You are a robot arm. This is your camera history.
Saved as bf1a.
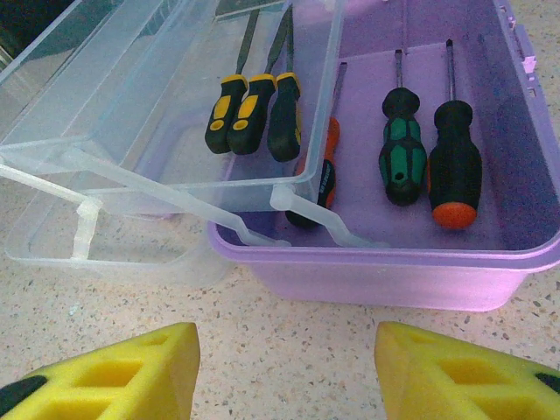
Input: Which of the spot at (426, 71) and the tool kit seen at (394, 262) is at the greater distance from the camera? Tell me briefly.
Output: Probably the spot at (426, 71).
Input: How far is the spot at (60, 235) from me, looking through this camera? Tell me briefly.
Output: Estimated at 313 mm.
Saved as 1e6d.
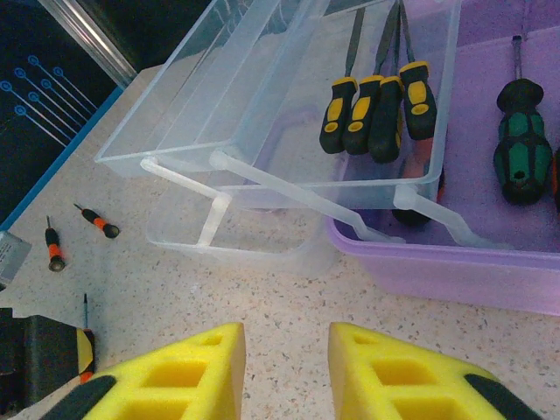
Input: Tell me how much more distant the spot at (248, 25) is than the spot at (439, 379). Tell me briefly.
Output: 203 mm.
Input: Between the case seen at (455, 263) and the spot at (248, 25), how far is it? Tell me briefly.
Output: I get 229 mm.
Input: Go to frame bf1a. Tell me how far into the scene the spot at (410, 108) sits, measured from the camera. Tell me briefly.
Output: Somewhere near 251 mm.
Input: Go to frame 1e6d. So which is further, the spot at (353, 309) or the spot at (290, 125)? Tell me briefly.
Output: The spot at (290, 125), I'd say.
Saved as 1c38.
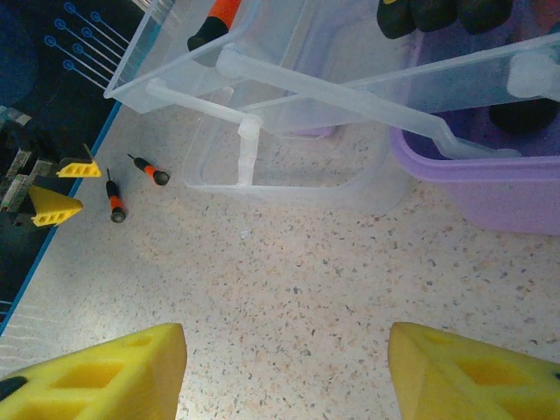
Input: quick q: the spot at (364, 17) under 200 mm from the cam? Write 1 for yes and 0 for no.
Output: 0
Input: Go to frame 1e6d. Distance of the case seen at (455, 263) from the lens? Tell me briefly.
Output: Maybe 147 mm.
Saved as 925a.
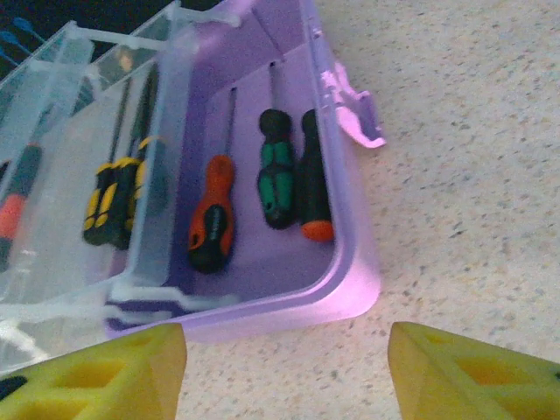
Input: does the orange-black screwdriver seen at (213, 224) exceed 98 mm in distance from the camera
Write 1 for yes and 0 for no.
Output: 1
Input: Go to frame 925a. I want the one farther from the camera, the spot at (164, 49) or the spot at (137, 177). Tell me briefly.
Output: Looks like the spot at (164, 49).
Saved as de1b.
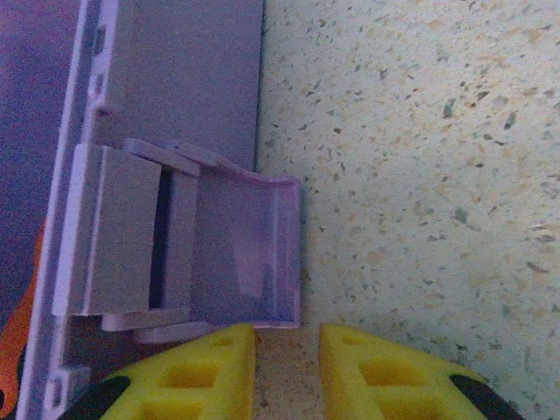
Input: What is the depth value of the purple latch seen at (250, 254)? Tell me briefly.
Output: About 101 mm from the camera.
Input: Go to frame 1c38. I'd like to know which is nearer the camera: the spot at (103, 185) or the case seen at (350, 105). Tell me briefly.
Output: The case seen at (350, 105), by the look of it.
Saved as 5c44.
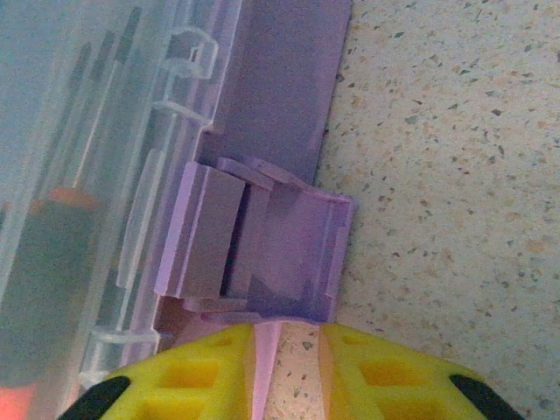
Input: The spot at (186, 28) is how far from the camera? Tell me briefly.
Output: About 80 mm from the camera.
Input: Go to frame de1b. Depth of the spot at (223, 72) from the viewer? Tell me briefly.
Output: That's 109 mm.
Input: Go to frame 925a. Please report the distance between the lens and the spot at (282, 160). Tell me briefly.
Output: Approximately 237 mm.
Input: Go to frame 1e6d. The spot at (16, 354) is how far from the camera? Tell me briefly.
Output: 226 mm or so.
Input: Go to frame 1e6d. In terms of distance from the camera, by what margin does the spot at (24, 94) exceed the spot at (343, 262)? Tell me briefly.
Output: Roughly 378 mm farther from the camera.
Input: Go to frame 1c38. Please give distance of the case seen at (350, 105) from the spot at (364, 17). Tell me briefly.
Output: About 211 mm apart.
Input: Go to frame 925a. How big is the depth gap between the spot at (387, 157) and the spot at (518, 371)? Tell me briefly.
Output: Around 162 mm, I think.
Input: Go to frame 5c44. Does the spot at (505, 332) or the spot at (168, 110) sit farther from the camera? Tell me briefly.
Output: I think the spot at (505, 332).
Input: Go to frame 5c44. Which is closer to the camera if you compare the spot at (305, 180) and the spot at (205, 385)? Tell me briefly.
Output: The spot at (205, 385) is nearer the lens.
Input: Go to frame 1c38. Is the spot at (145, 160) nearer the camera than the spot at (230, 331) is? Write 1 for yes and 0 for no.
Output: 0
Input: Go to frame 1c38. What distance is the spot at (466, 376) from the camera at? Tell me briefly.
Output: It's roughly 62 mm from the lens.
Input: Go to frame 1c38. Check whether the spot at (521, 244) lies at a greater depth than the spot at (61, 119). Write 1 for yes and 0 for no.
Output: 0
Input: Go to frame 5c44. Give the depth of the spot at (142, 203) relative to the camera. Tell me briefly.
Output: That's 75 mm.
